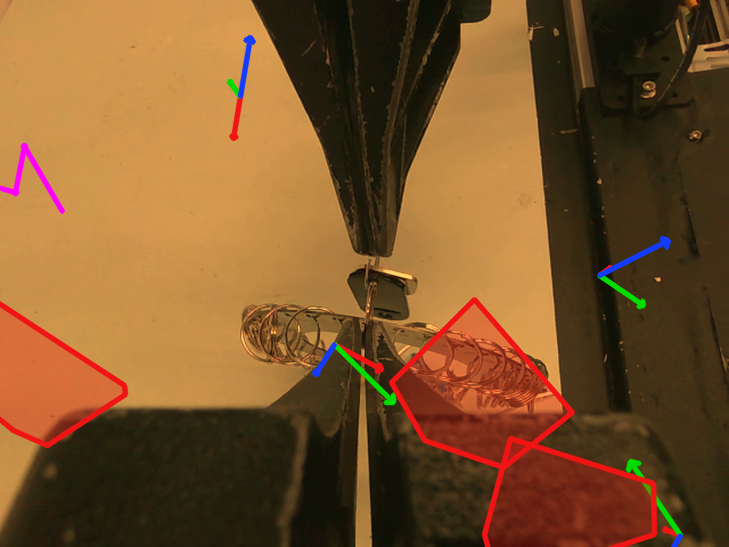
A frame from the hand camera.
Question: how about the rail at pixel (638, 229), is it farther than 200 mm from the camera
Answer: Yes

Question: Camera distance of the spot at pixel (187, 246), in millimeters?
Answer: 410

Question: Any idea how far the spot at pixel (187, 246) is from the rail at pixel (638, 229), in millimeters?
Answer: 381

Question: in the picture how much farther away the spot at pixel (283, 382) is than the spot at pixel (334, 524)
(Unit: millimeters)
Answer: 280

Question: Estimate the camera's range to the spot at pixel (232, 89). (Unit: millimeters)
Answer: 479

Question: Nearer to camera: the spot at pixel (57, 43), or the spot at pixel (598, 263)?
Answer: spot at pixel (598, 263)

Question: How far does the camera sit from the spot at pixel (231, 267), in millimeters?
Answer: 392

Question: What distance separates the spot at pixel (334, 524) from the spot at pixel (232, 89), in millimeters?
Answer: 500

